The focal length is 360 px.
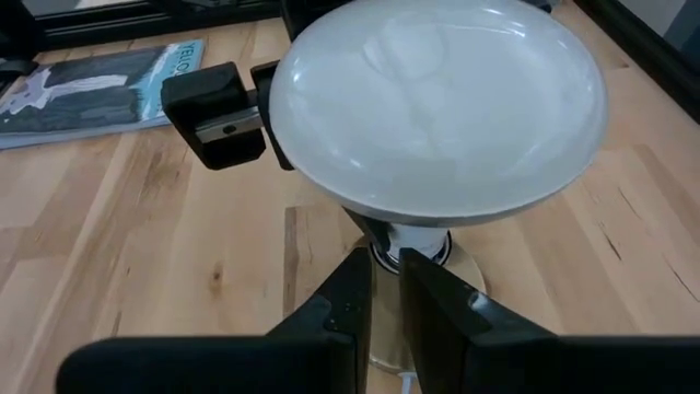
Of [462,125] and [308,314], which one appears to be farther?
[462,125]

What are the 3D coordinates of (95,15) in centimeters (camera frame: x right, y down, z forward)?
(-35.1, -25.0, 47.9)

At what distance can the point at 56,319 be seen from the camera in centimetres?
24.4

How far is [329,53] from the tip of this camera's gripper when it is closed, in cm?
6.7

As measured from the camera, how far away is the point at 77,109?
0.37 meters

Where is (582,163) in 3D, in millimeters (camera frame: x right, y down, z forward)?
(59, -9, 91)

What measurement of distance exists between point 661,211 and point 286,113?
0.924 ft

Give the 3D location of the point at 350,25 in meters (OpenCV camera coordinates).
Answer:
(-0.001, -0.057, 0.116)

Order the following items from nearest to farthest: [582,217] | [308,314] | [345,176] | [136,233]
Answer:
[308,314] < [345,176] < [582,217] < [136,233]

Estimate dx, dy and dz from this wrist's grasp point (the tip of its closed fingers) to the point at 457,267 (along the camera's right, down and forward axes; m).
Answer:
(0.058, 0.026, 0.122)

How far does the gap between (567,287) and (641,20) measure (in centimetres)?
31.9

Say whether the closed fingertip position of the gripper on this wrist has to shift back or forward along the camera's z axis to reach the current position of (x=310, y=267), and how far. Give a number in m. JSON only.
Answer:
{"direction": "forward", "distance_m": 0.140}

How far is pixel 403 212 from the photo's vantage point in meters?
0.09

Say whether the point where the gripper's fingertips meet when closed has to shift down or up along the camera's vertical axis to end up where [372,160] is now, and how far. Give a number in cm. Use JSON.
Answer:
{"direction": "up", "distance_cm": 2.9}

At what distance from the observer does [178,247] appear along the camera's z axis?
0.27 m

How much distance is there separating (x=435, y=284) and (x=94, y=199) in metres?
0.33

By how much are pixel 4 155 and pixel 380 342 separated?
409 millimetres

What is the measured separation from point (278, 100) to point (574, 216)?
0.24m

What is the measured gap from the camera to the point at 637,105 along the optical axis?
31.3 centimetres

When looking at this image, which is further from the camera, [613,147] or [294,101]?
[613,147]

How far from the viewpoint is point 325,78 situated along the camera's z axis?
0.350 feet

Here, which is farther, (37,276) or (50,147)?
(50,147)

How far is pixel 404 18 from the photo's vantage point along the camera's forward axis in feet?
0.38

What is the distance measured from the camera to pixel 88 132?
35.4 centimetres

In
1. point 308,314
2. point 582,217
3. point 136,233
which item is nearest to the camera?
point 308,314

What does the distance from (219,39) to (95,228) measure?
0.891 feet

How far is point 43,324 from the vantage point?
243 millimetres
